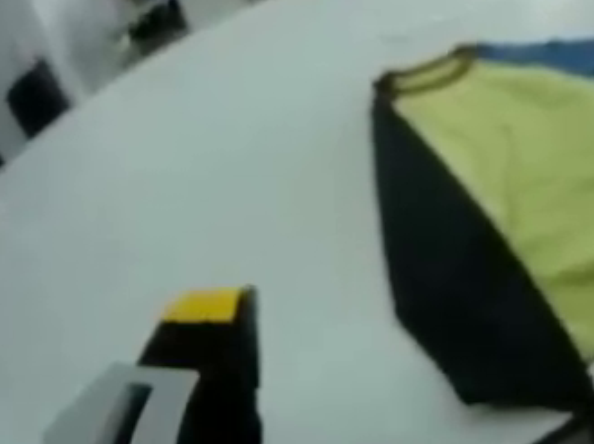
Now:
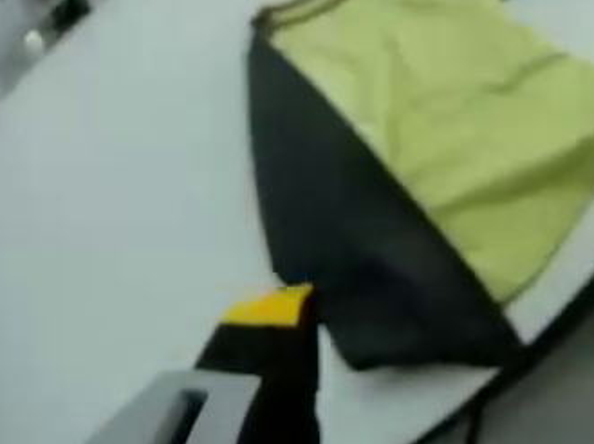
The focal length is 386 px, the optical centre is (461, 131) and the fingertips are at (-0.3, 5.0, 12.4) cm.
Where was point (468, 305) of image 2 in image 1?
[557, 359]
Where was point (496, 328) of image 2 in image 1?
[578, 381]
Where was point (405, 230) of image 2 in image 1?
[511, 291]
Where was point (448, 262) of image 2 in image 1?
[545, 322]
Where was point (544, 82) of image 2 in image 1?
out of view
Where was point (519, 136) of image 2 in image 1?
out of view
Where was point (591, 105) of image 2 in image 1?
out of view
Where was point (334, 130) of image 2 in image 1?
[458, 200]
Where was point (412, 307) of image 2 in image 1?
[512, 357]
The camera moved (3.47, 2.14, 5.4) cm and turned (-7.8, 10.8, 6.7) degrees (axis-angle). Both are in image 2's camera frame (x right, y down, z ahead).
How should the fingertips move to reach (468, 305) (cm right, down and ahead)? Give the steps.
In image 1: (557, 359)
Lens distortion: too large to triangulate
Estimated depth: about 18.9 cm
Right of the camera: about 0.4 cm
Down from the camera: about 9.2 cm
Offset = (right, down, depth) - fingertips = (0.4, 9.2, 18.9) - (-0.3, 5.0, 12.4) = (0.7, 4.2, 6.5) cm
Would closing now pinch that exact spot? no
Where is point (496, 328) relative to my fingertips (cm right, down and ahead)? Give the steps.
In image 1: (578, 381)
Lens distortion: too large to triangulate
Estimated depth: about 18.8 cm
Right of the camera: about 1.9 cm
Down from the camera: about 10.6 cm
Offset = (right, down, depth) - fingertips = (1.9, 10.6, 18.8) - (-0.3, 5.0, 12.4) = (2.2, 5.6, 6.4) cm
Would closing now pinch that exact spot? no
